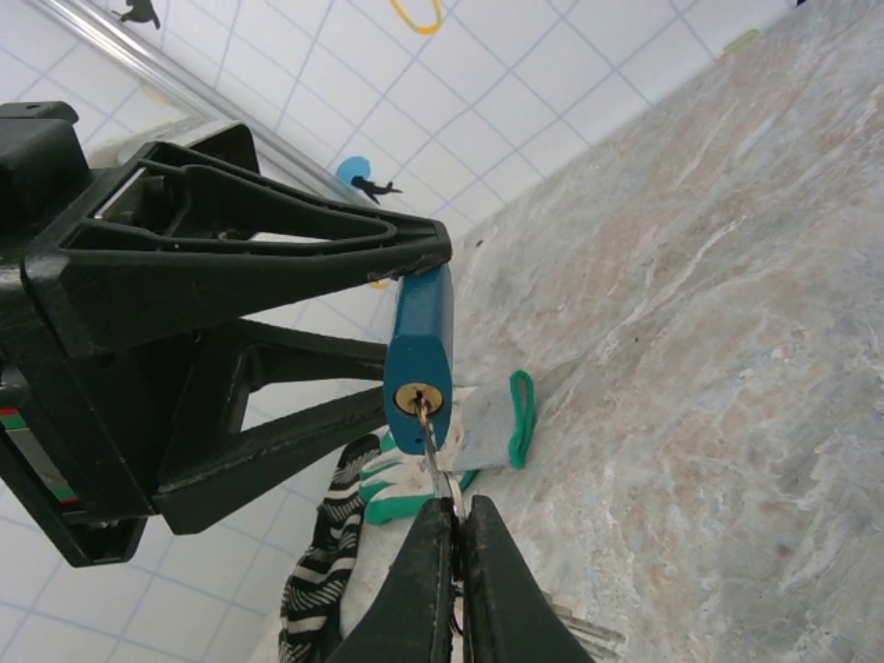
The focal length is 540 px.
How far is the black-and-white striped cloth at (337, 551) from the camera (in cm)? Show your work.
True size ≈ 4.4 cm
Edges: (311, 544), (357, 557)
Size in pixels = √((357 - 311)² + (557 - 544)²) = 48 px
Distance = focal length × true size / size in pixels = 540 × 4.4 / 48 = 49.5 cm
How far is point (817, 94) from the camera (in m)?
0.317
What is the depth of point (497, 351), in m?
0.474
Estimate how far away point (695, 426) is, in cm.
26.1
